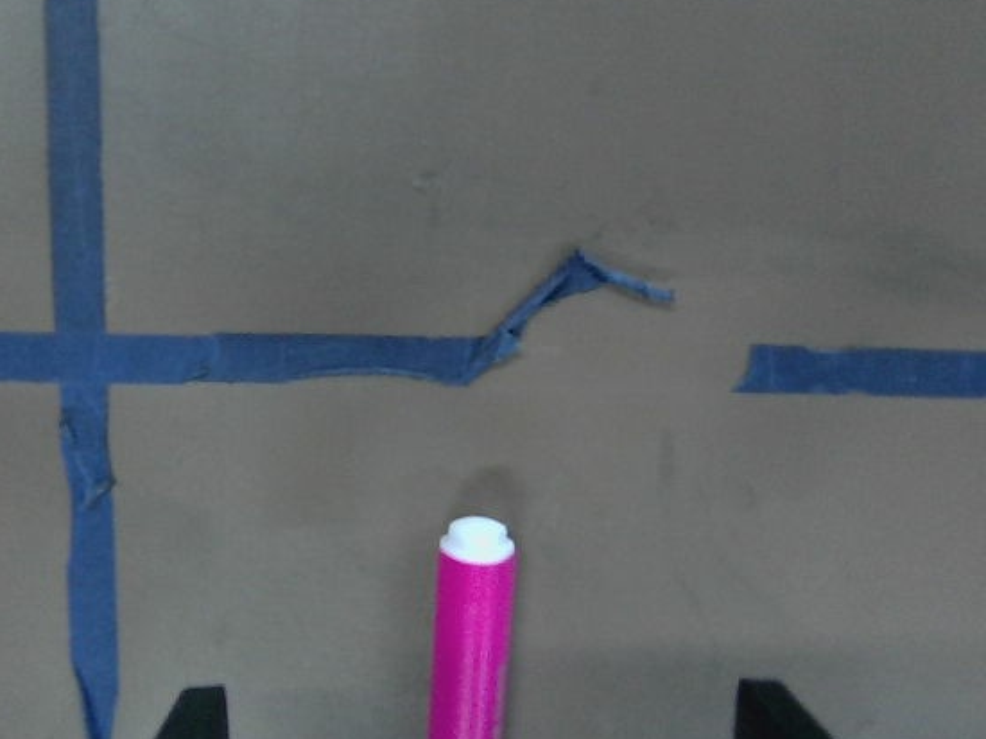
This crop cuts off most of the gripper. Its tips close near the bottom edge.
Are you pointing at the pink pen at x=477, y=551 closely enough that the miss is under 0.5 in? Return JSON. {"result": false}
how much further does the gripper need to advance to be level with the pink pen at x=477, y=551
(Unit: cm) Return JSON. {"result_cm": 0.8}
